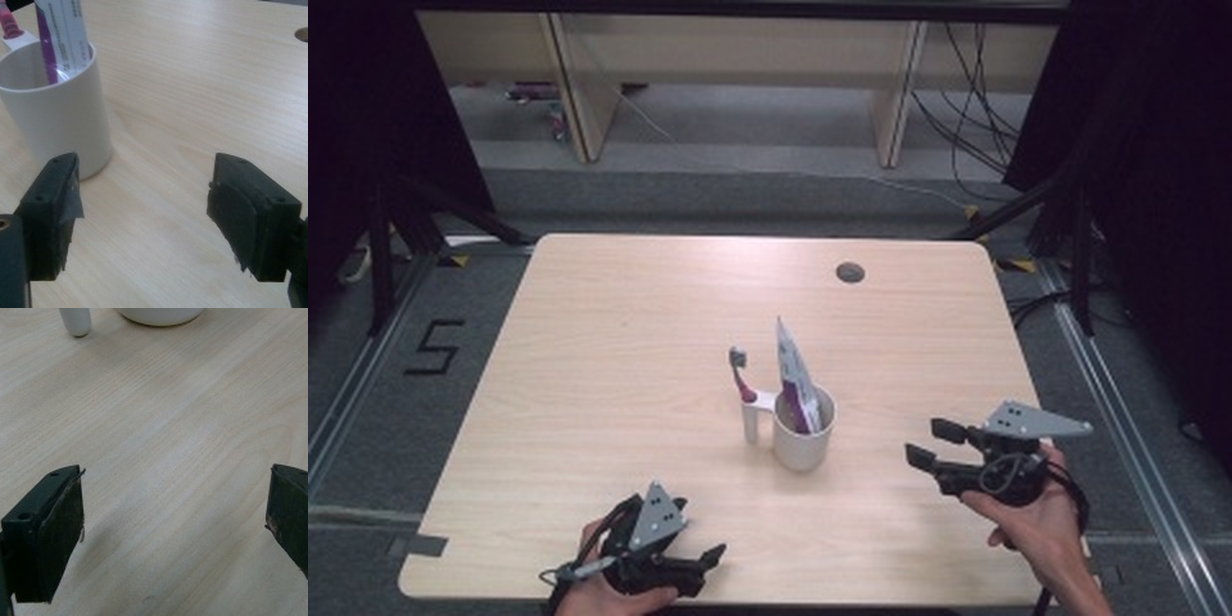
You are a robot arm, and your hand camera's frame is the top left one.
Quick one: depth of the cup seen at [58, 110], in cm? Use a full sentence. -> From the lens, the cup seen at [58, 110] is about 17.8 centimeters away.
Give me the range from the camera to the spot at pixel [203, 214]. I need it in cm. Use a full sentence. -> The range from the camera to the spot at pixel [203, 214] is 21.1 centimeters.
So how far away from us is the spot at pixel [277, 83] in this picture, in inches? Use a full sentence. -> Relative to the camera, the spot at pixel [277, 83] sits at a depth of 12.5 inches.
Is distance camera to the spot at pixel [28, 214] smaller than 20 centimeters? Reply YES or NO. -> YES
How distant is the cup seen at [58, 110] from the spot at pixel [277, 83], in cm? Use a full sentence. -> The vector from the spot at pixel [277, 83] to the cup seen at [58, 110] has a length of 24.3 centimeters.
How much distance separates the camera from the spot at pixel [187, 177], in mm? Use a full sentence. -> In this image, the depth of the spot at pixel [187, 177] is roughly 235 millimeters.
